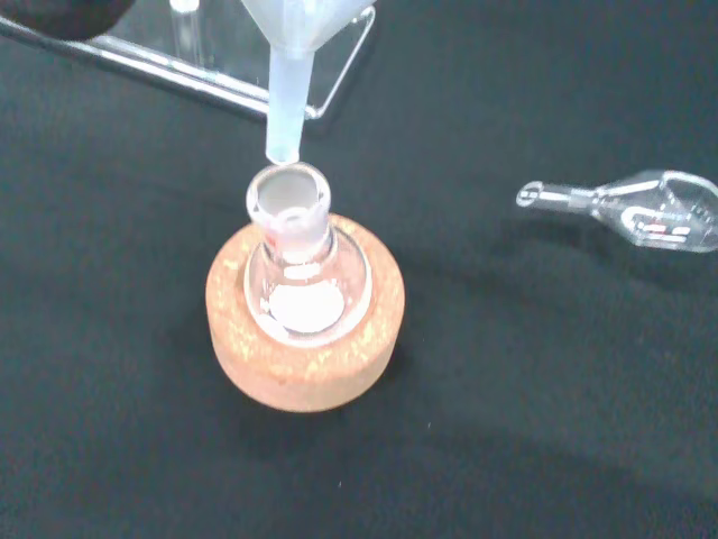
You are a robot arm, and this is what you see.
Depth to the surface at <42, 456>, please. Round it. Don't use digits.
Twenty-five centimetres

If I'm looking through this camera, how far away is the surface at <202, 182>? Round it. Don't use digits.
Thirty-three centimetres

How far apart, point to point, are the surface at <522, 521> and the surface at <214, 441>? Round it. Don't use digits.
Twelve centimetres

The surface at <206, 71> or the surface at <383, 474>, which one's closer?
The surface at <383, 474>

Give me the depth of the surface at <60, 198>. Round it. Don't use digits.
Thirty-two centimetres

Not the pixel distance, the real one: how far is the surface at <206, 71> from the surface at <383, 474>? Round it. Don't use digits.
Twenty-three centimetres

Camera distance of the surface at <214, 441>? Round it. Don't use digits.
Twenty-seven centimetres

